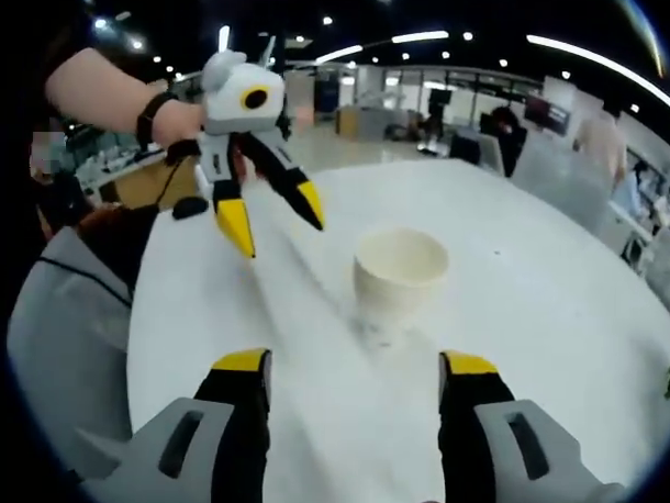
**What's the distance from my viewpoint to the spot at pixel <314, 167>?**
314.3 cm

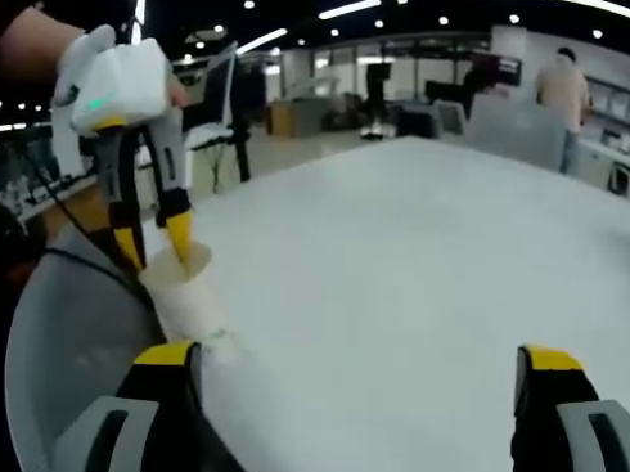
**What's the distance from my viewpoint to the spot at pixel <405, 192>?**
60.5 cm

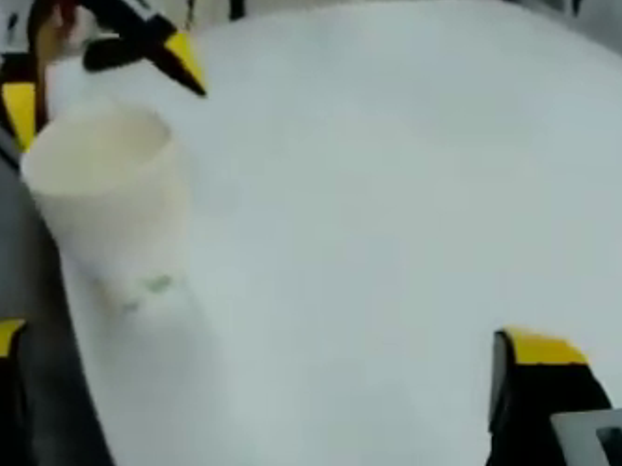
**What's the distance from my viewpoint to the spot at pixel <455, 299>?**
24.4 cm

